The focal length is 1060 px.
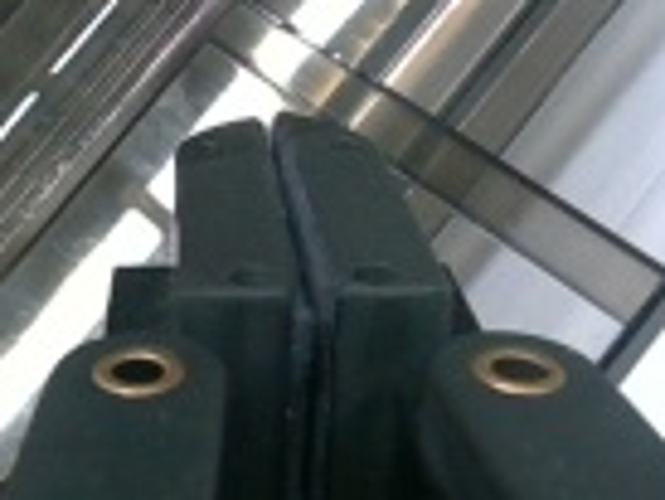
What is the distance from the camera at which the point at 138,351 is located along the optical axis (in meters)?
0.08

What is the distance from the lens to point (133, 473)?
65 millimetres

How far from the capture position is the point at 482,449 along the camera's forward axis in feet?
0.23

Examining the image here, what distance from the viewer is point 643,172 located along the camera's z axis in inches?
7.38

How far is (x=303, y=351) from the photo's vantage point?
0.09m

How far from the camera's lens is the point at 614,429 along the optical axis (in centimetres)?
7.2

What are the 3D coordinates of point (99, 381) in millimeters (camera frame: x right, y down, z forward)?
(-17, 9, 74)

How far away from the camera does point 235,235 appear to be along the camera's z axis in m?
0.09

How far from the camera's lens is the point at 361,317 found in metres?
0.08

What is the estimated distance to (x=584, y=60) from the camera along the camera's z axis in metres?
0.20

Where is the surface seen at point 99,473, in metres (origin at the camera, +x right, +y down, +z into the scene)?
(-0.015, 0.014, 0.065)

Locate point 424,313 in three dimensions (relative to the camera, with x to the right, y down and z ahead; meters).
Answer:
(0.007, 0.005, 0.084)
